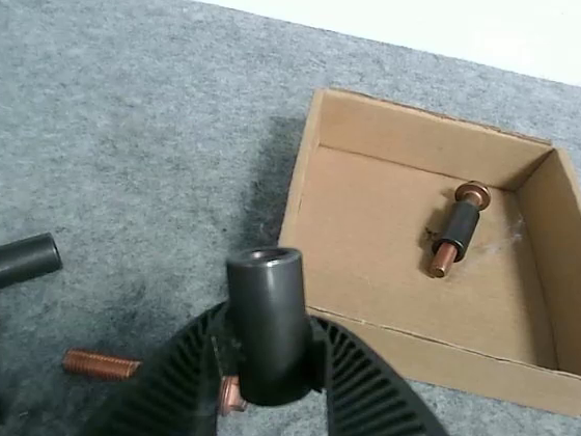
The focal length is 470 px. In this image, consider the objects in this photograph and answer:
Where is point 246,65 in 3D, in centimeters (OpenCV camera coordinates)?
(-3.3, -11.5, 35.8)

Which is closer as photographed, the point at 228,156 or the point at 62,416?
the point at 62,416

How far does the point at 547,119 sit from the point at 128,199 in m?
0.334

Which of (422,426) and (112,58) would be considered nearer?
(422,426)

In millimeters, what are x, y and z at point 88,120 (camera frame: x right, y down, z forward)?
(-121, -58, 285)

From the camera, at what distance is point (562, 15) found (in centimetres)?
39.5

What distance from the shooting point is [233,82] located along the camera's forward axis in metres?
0.339

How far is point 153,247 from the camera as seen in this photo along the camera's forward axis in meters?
0.230

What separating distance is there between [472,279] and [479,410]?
0.073m

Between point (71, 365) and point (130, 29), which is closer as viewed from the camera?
point (71, 365)

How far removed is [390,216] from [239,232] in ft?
0.297

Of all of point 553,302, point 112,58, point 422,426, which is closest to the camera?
point 422,426

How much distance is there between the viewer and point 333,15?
1.357ft

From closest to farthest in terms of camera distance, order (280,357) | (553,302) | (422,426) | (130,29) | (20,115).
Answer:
(422,426) → (280,357) → (553,302) → (20,115) → (130,29)

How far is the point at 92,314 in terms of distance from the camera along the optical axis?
20.2 centimetres

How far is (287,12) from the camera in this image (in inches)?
16.35

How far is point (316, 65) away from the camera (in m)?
0.377

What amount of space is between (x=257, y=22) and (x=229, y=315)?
34.8cm

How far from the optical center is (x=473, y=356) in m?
0.180

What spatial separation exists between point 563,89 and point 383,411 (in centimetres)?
43.9

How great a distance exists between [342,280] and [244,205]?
0.069 m

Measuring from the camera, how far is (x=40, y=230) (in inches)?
8.87

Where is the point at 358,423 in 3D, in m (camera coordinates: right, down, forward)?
(0.013, 0.038, 0.086)
